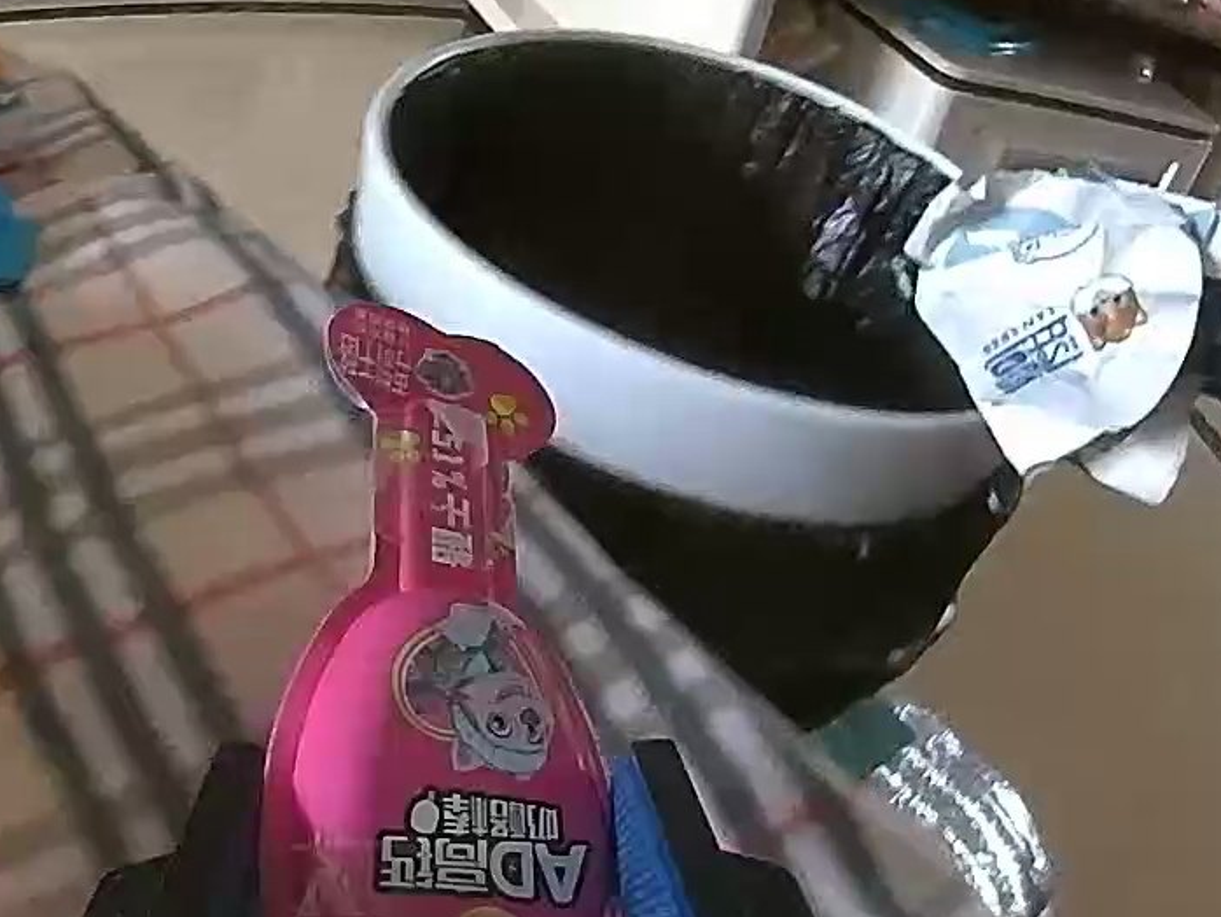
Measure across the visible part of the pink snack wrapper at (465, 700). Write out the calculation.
Real span ≈ 3.2 cm
Edges: (271, 725), (573, 687)
Span in pixels = √((573 − 271)² + (725 − 687)²) = 304 px
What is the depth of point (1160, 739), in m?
0.835
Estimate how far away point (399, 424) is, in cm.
13.6
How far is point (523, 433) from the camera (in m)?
0.145
